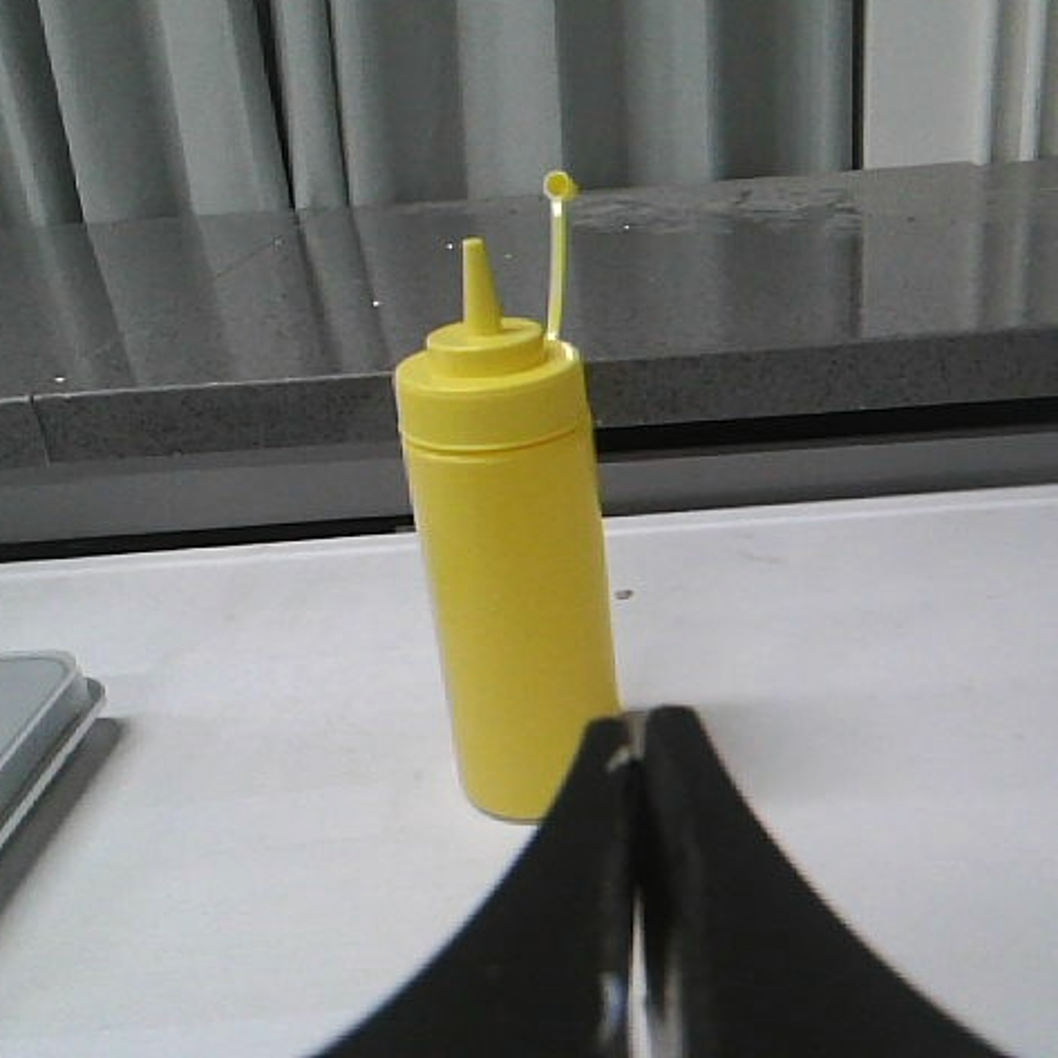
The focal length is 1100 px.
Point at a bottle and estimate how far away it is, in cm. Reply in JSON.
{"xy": [495, 421], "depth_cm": 33.2}
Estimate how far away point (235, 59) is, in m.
1.055
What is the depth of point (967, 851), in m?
0.364
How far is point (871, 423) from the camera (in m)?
0.622
